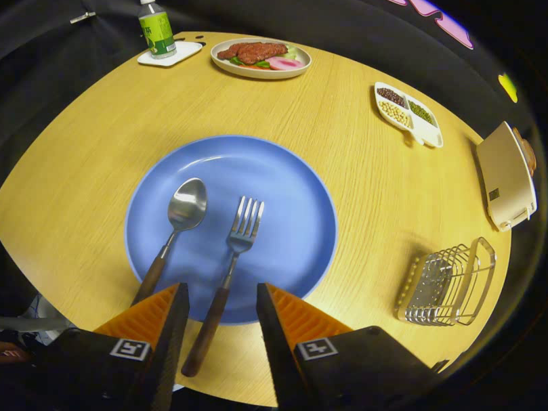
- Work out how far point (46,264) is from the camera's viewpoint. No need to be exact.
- About 16 centimeters from the camera.
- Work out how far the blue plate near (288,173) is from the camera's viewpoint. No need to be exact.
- About 24 centimeters from the camera.
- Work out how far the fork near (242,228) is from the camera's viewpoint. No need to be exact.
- About 22 centimeters from the camera.
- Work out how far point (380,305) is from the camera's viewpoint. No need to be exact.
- About 21 centimeters from the camera.
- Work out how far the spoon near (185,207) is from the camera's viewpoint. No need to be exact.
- About 22 centimeters from the camera.
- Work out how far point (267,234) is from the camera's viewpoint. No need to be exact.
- About 22 centimeters from the camera.
